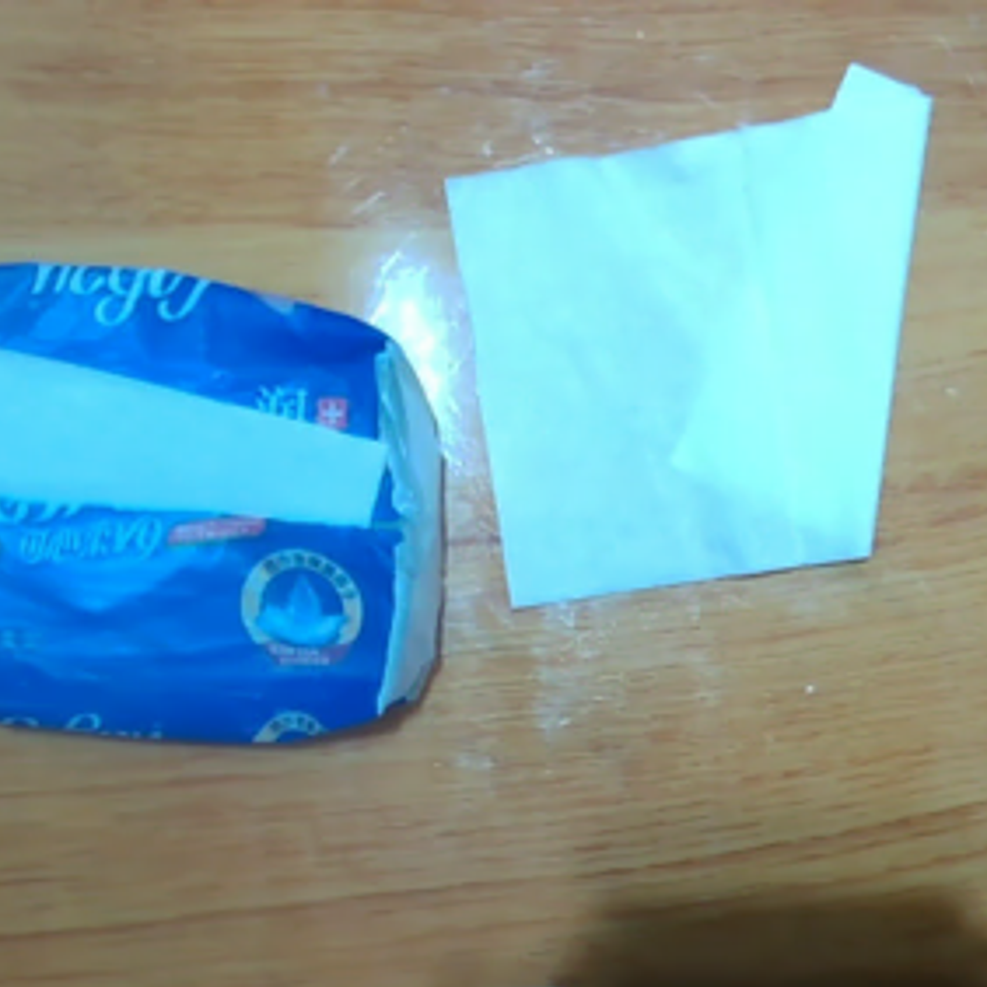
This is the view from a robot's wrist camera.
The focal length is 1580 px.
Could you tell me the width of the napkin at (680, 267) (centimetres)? approx. 11.4 centimetres
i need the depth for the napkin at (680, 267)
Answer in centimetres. approx. 42.2 centimetres
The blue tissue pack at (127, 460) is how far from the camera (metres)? approx. 0.385 metres
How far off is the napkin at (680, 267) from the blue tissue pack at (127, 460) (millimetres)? approx. 152 millimetres
